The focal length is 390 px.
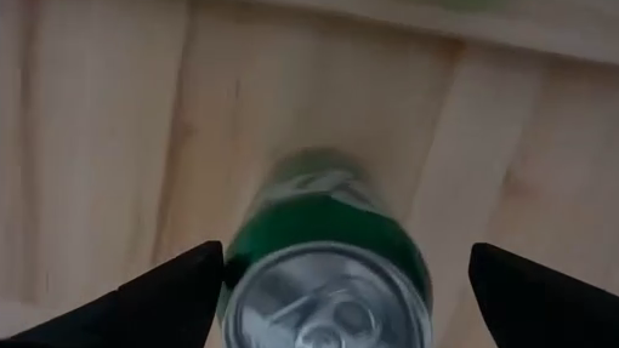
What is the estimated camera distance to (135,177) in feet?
0.72

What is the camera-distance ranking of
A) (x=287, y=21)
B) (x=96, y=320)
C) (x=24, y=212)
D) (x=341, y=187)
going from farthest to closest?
(x=24, y=212) > (x=287, y=21) > (x=341, y=187) > (x=96, y=320)

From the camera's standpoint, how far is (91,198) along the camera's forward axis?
0.22m

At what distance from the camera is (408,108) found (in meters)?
0.21

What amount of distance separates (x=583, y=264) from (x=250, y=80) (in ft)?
0.73

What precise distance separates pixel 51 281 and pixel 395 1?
243mm

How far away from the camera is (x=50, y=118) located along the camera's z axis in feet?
0.69

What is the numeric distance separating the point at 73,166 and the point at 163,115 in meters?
0.06

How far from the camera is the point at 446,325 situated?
9.38 inches

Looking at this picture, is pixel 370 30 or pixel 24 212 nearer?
pixel 370 30

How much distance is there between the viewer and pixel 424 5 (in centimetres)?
16.1

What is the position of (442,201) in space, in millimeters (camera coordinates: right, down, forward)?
(75, 16, 220)

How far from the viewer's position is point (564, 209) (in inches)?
8.72

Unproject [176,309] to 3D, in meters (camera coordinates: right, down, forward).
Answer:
(-0.026, 0.027, 0.076)

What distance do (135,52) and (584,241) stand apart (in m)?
0.27

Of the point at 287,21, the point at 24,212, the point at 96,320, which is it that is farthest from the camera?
the point at 24,212

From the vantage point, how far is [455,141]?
0.21 m

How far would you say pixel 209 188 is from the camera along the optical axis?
22.0 centimetres

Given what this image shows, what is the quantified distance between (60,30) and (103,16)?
24 mm

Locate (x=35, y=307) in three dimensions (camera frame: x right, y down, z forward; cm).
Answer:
(-16.8, 8.2, 23.7)

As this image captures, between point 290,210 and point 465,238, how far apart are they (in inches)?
5.88

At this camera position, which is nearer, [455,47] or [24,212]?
[455,47]
